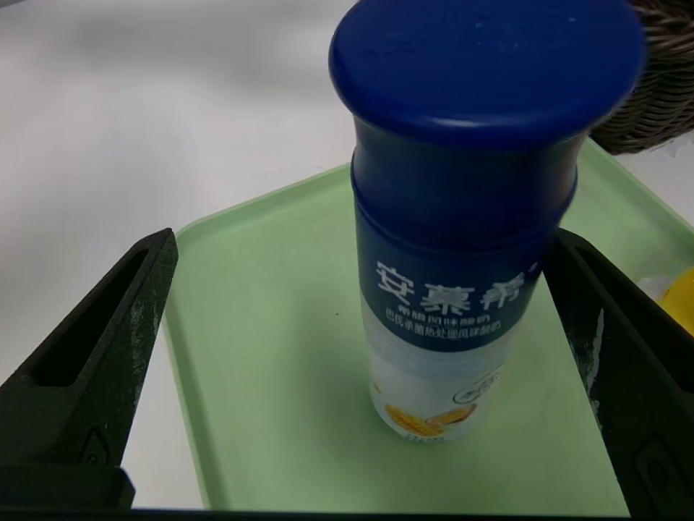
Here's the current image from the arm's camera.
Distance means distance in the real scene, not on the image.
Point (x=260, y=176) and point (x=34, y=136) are 20.7 centimetres apart.
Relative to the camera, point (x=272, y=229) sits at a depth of 28.8 centimetres.
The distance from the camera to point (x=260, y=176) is 31.8 centimetres.
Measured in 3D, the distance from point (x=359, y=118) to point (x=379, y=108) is 0.6 centimetres.
